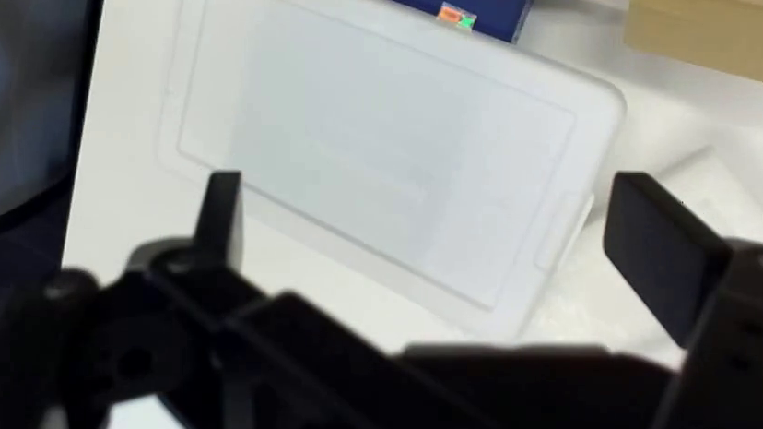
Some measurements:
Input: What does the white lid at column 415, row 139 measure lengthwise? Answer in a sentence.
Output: It's 0.328m long.
